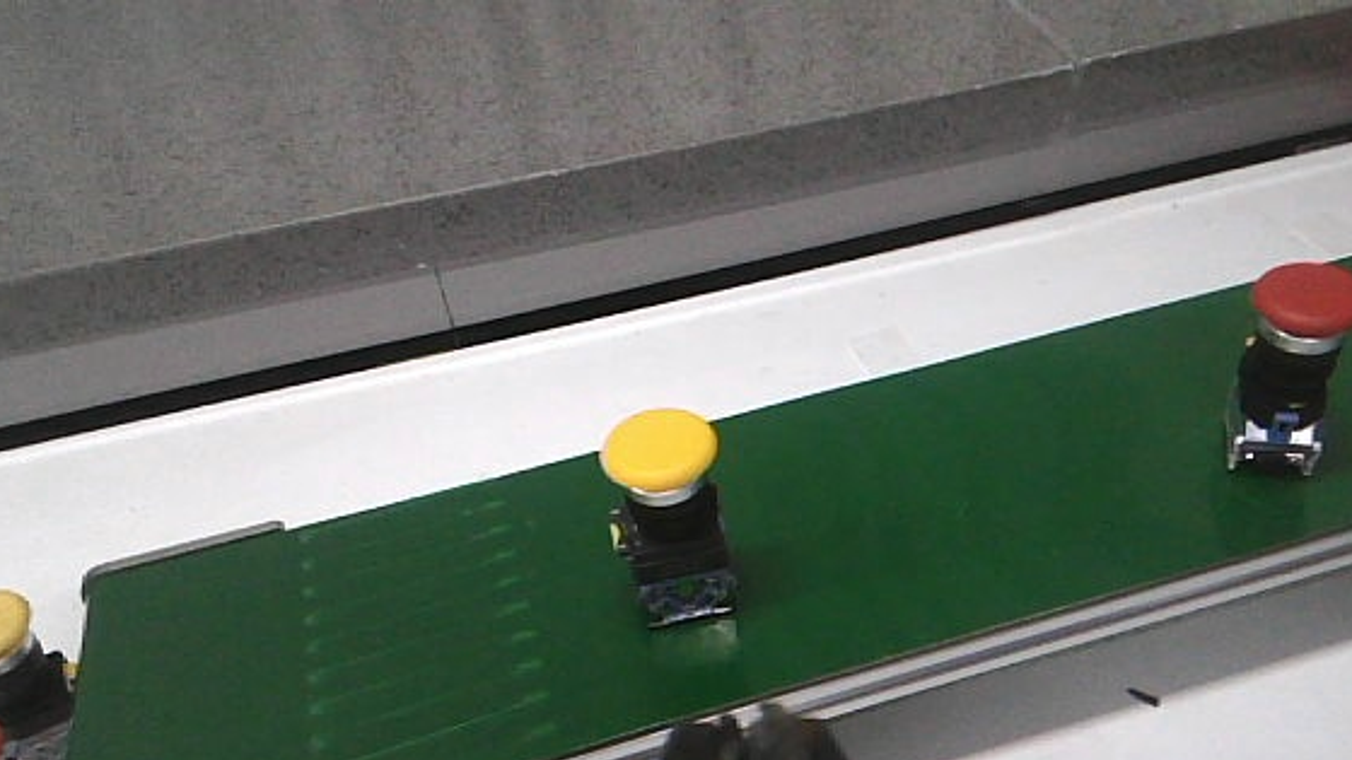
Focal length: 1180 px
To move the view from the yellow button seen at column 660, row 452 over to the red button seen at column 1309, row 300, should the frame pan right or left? right
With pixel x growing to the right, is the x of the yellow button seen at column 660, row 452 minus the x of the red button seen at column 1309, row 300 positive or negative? negative
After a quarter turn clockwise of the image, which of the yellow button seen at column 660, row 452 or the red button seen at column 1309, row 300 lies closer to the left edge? the yellow button
